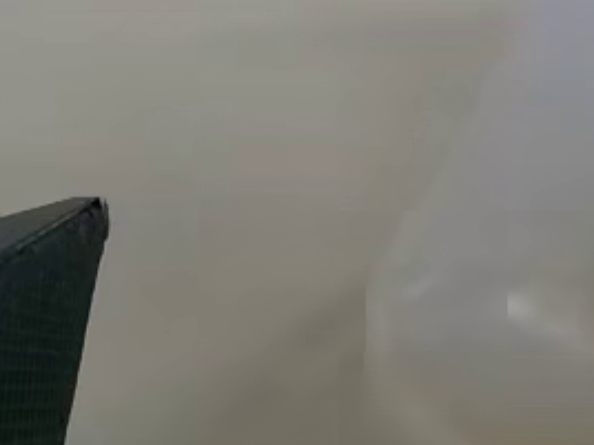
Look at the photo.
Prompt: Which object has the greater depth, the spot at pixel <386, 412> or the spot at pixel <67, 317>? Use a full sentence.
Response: For the spot at pixel <386, 412> versus the spot at pixel <67, 317>, the deeper object is the spot at pixel <386, 412>.

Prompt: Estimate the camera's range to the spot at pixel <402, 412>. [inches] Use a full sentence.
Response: The range from the camera to the spot at pixel <402, 412> is 8.1 inches.

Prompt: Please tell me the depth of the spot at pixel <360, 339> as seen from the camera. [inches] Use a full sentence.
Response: The spot at pixel <360, 339> lies at roughly 8.8 inches from the camera.

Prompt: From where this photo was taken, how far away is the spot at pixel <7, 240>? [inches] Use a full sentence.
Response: The distance between the camera and the spot at pixel <7, 240> comes out to 3.2 inches.

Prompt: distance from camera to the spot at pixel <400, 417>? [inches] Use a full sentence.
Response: The distance between the camera and the spot at pixel <400, 417> comes out to 8.1 inches.

